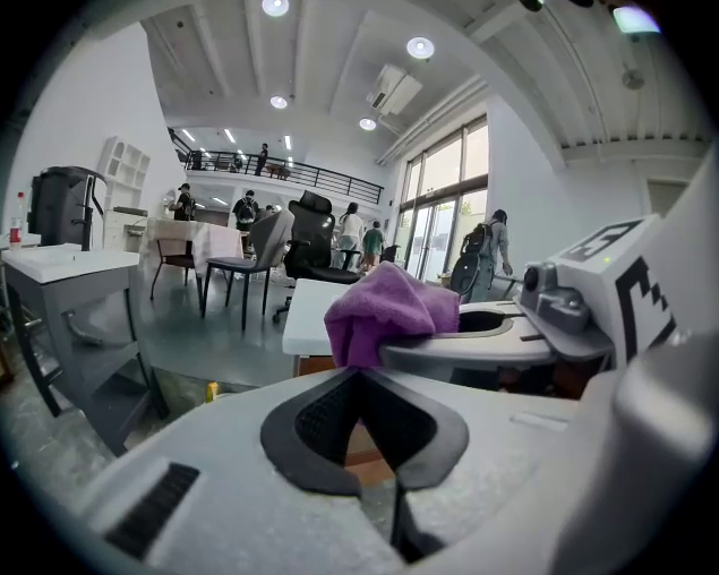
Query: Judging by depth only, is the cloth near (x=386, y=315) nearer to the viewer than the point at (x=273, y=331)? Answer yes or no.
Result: yes
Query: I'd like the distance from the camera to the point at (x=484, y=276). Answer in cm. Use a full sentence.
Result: Seen from the camera, the point at (x=484, y=276) lies at a depth of 156.0 cm.
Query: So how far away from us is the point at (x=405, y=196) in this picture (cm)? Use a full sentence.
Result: The point at (x=405, y=196) is at a depth of 523.1 cm.
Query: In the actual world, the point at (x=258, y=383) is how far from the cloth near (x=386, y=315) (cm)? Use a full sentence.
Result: distance from the point at (x=258, y=383) to the cloth near (x=386, y=315) is roughly 82.0 cm
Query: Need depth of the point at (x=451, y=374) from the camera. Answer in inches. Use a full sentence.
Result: Relative to the camera, the point at (x=451, y=374) sits at a depth of 3.2 in.
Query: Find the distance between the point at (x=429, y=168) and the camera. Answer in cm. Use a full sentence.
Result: Along the camera's viewing axis, the point at (x=429, y=168) is 418.2 cm out.
